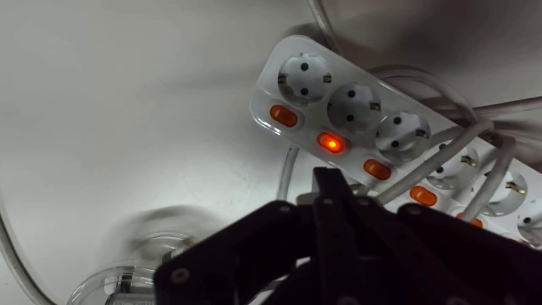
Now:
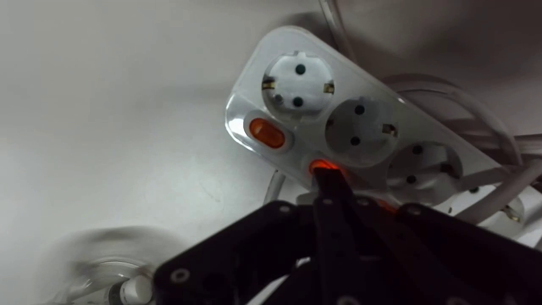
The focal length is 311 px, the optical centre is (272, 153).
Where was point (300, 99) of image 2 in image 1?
[305, 89]
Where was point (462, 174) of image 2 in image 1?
[430, 134]
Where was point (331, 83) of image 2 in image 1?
[328, 75]
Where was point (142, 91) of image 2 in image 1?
[179, 94]
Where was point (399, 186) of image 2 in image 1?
[387, 150]
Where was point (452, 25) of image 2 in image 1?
[417, 25]
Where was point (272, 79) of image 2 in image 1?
[284, 75]
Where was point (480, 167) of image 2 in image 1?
[442, 127]
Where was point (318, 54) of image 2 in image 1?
[317, 54]
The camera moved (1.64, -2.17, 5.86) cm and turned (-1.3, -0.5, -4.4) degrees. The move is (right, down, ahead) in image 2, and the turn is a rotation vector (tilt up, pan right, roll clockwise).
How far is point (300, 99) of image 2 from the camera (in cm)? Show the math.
In image 1: (305, 89)
Lens distortion: small
With the camera's turn undone = (305, 89) rotated by (1.3, 0.5, 4.4) degrees = (313, 84)
Shift in y = 84 − 99 = -15 px
Pixels from centre = 84 − 153 = -69 px
Depth = (focal length × move down − pixels from centre × move ahead) ÷ shift = (311 × (-2.17) − (-69) × 5.86) ÷ (-15) = (-674.87 − (-404.34)) ÷ (-15) = -270.53 ÷ (-15) = 18.0 cm
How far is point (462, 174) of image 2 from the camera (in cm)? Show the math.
In image 1: (430, 134)
Lens distortion: small
With the camera's turn undone = (430, 134) rotated by (1.3, 0.5, 4.4) degrees = (435, 139)
Shift in y = 139 − 174 = -35 px
Pixels from centre = 139 − 153 = -14 px
Depth = (focal length × move down − pixels from centre × move ahead) ÷ shift = (311 × (-2.17) − (-14) × 5.86) ÷ (-35) = (-674.87 − (-82.04)) ÷ (-35) = -592.83 ÷ (-35) = 16.9 cm
